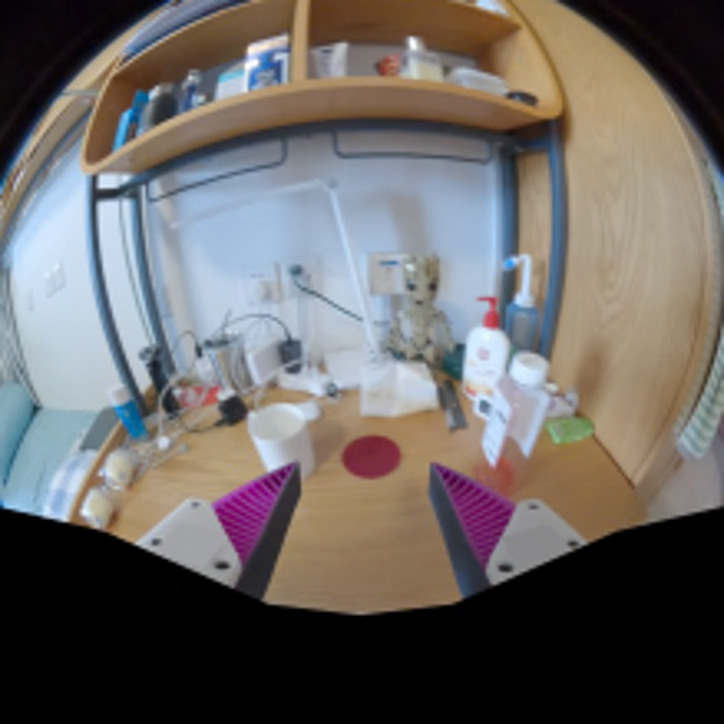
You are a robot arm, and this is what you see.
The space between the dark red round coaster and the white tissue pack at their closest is 4.6 centimetres.
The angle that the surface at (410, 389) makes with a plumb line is 26 deg.
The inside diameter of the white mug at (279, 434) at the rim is 7.3 centimetres.
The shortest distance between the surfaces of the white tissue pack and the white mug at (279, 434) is 10.6 centimetres.
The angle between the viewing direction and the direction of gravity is 60 deg.
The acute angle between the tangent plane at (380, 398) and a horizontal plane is 74 deg.
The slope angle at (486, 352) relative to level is 89 deg.
